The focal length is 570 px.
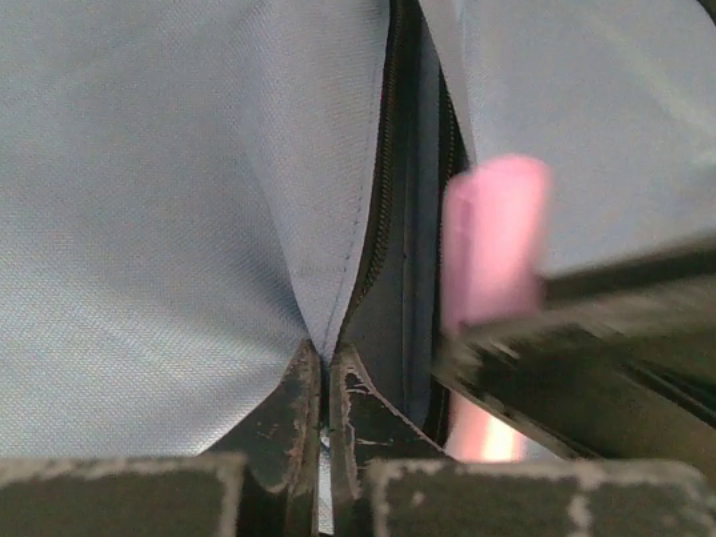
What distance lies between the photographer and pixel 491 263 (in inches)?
5.06

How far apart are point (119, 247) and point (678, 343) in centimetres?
15.8

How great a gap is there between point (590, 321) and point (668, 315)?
1.3 centimetres

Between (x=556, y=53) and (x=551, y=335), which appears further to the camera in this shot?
(x=556, y=53)

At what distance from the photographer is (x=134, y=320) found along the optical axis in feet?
0.593

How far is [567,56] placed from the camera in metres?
0.286

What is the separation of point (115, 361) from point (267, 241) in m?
0.062

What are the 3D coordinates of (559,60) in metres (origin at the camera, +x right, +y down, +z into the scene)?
(0.097, -0.101, 0.284)

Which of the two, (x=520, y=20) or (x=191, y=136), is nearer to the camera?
(x=191, y=136)

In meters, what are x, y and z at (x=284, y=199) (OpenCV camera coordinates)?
(-0.025, -0.023, 0.192)

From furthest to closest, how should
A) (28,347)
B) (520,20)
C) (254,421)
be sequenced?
(520,20) → (28,347) → (254,421)

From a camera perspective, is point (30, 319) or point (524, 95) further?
point (524, 95)

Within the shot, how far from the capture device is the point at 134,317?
0.593ft

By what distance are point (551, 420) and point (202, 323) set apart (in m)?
0.114

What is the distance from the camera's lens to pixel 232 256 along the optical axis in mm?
191

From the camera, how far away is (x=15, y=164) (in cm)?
17.6

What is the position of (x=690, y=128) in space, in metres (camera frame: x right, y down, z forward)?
(0.176, -0.074, 0.312)

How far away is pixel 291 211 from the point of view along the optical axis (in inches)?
7.56

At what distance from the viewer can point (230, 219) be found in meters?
0.191

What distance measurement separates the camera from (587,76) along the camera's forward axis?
11.48 inches

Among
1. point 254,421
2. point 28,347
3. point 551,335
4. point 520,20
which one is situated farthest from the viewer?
point 520,20

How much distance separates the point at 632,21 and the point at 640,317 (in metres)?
0.249

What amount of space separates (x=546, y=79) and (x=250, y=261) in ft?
0.586
